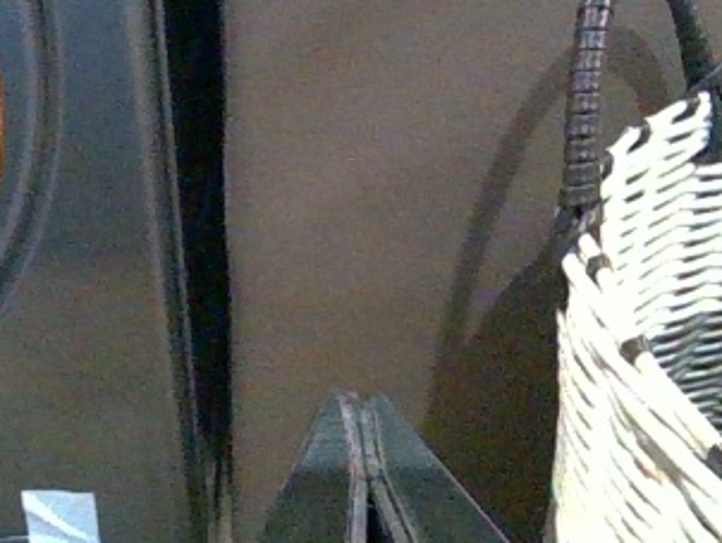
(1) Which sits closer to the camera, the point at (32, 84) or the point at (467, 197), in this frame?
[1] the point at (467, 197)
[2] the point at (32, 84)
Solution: [2] the point at (32, 84)
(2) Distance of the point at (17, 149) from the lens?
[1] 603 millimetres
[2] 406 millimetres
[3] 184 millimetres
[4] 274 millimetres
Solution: [2] 406 millimetres
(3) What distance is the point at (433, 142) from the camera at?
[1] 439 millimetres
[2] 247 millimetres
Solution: [1] 439 millimetres
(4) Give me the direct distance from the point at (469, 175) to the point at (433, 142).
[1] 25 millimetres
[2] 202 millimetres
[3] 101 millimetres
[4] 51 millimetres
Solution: [1] 25 millimetres
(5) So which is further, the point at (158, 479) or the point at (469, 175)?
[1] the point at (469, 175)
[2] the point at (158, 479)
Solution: [2] the point at (158, 479)
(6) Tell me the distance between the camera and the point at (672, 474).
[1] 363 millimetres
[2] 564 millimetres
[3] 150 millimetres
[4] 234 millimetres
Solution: [4] 234 millimetres
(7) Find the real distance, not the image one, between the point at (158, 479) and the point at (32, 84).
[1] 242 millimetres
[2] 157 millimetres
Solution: [1] 242 millimetres
